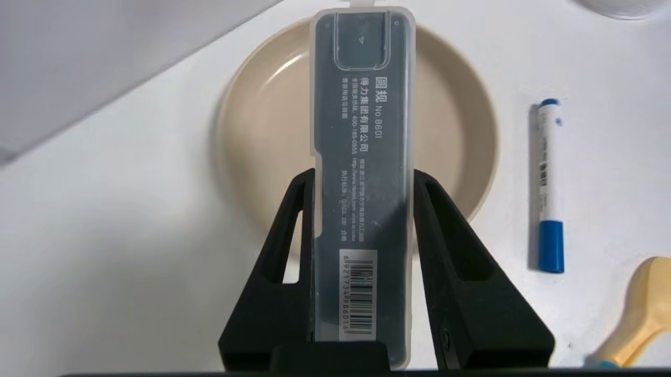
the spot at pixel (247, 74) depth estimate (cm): 28.7
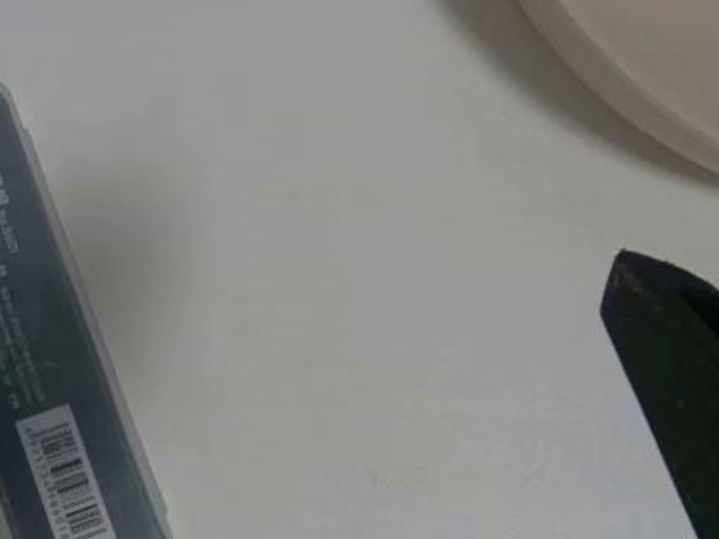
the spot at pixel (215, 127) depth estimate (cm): 27.3
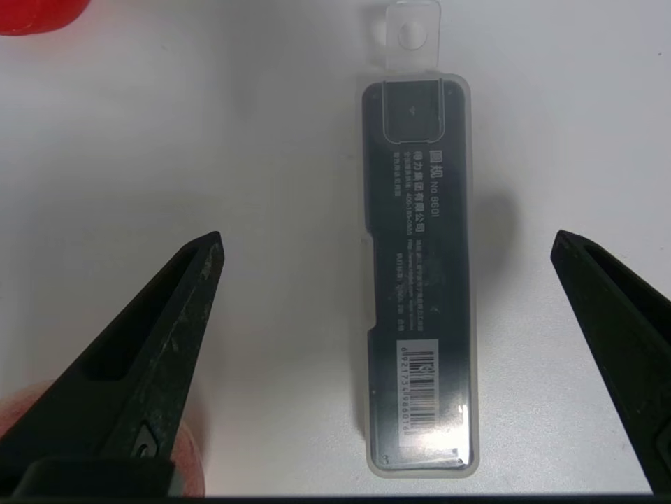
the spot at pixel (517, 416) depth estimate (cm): 16.0
